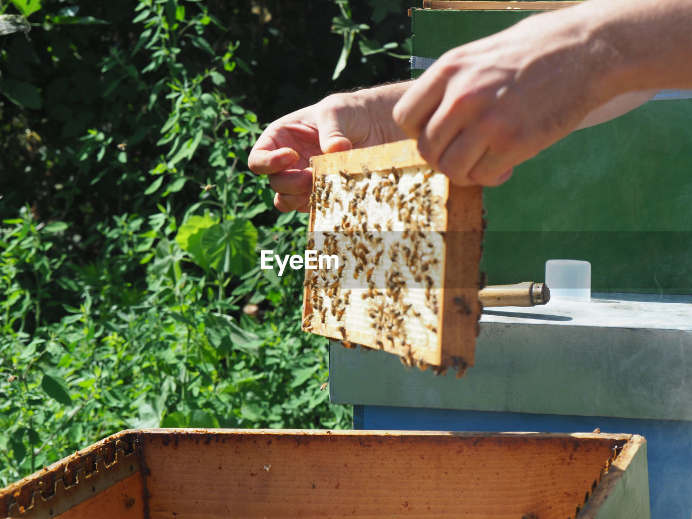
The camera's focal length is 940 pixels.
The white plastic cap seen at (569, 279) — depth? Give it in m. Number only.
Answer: 1.140
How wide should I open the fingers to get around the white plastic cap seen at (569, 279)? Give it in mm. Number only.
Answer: 53
